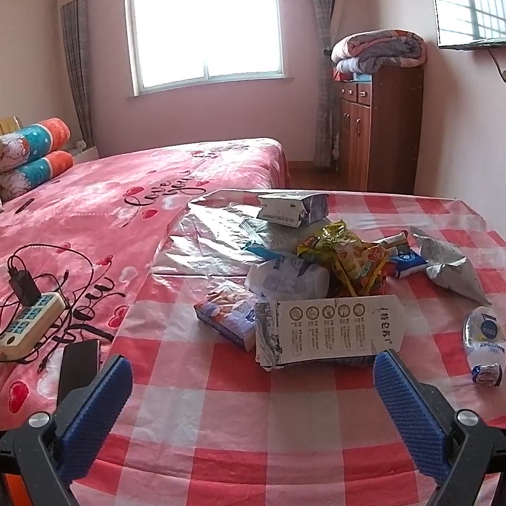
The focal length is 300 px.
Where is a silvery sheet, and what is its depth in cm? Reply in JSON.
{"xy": [448, 266], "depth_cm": 29.5}
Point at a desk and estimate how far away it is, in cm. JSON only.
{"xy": [266, 445], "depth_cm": 20.3}
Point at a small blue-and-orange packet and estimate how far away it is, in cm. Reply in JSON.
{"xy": [224, 315], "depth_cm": 28.7}
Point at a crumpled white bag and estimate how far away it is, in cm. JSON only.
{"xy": [288, 279], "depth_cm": 33.0}
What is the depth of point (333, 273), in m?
0.316
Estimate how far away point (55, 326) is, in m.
0.466
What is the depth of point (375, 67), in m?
1.153
